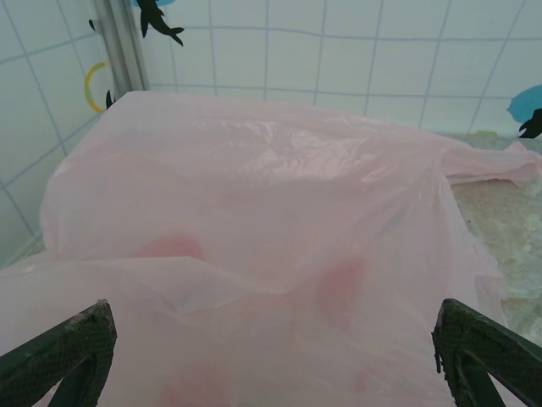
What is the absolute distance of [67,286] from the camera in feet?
0.781

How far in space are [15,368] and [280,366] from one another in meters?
0.155

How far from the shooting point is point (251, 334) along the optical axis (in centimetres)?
20.9

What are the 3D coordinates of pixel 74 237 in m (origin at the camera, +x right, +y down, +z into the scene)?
(-0.161, 0.027, 0.271)

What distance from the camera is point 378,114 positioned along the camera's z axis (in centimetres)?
47.6

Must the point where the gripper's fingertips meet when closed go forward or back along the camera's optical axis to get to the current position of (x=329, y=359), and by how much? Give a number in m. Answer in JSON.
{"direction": "forward", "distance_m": 0.100}

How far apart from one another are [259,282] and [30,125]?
11.35 inches

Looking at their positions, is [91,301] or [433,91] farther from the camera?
[433,91]

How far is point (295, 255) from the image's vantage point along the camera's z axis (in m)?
0.263

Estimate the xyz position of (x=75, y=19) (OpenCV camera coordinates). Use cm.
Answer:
(-22.7, -21.7, 38.4)

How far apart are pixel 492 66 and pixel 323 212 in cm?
32.2

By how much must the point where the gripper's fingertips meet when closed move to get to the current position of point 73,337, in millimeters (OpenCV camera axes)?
(-47, -2, -19)

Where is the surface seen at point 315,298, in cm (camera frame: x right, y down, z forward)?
(3.1, 6.5, 23.0)

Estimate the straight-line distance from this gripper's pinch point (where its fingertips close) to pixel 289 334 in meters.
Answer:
0.124

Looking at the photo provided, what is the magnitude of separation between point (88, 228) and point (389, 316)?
0.245 m

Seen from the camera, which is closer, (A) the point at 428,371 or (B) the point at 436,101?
(A) the point at 428,371

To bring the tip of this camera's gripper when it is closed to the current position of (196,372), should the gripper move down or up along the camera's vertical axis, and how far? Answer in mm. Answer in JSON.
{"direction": "down", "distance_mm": 64}

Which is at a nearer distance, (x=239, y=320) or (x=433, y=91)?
(x=239, y=320)

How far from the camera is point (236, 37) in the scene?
0.443 metres

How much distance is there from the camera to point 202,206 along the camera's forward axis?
0.985 ft

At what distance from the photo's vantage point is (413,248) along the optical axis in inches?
10.56

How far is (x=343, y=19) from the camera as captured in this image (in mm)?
413

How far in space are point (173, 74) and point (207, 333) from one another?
401mm

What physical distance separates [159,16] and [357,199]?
362 millimetres

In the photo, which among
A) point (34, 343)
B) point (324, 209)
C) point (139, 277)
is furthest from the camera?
point (324, 209)

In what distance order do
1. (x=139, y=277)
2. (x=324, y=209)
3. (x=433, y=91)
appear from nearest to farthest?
(x=139, y=277) → (x=324, y=209) → (x=433, y=91)

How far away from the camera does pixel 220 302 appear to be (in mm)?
229
